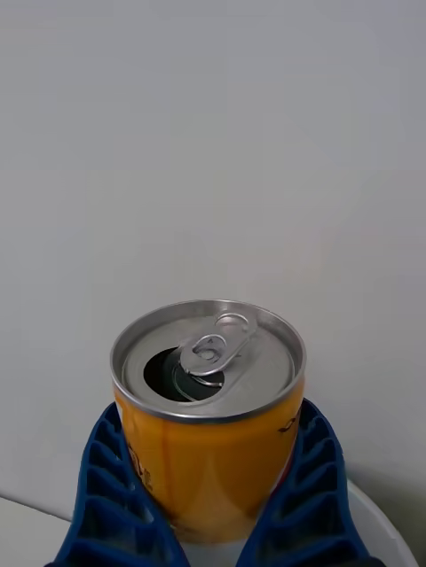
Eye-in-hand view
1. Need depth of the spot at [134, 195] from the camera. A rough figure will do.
roughly 240 mm
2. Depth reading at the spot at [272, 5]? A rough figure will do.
roughly 177 mm
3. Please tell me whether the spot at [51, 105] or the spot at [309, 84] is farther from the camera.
the spot at [51, 105]
